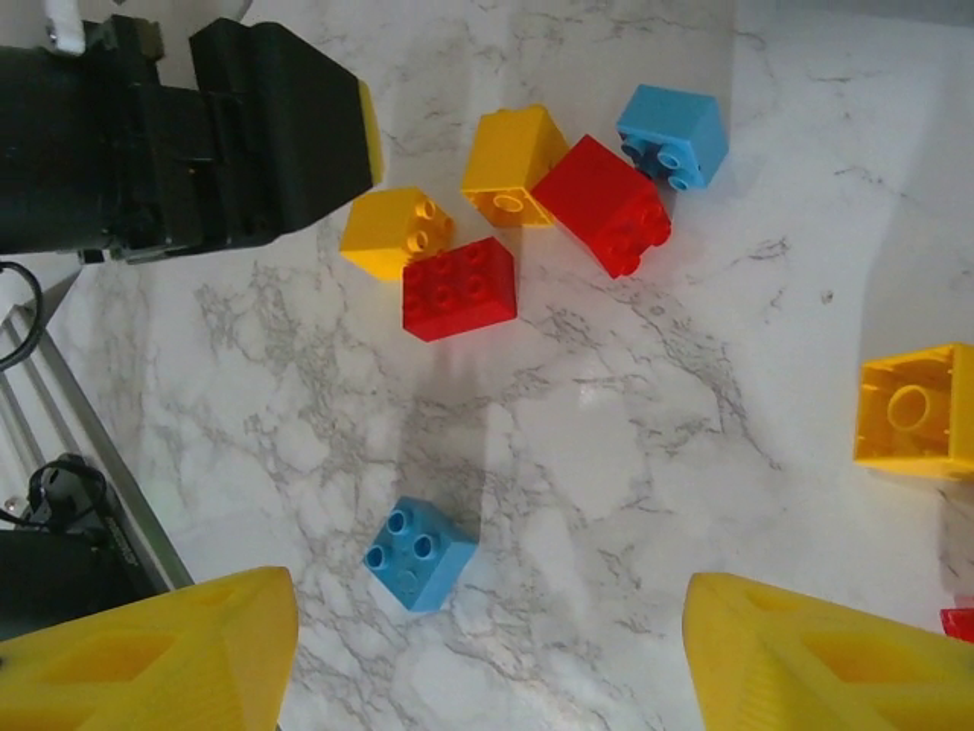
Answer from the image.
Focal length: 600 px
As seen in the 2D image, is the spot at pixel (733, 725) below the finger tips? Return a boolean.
true
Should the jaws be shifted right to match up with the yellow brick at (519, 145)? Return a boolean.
true
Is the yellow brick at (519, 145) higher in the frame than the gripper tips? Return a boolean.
true
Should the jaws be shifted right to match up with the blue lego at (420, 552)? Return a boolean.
false
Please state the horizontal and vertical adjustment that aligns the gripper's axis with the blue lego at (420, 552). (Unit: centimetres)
left: 2.7cm, down: 8.5cm
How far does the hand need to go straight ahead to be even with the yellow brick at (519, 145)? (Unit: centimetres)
roughly 19.4cm
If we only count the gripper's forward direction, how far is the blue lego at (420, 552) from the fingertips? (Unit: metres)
roughly 0.107m
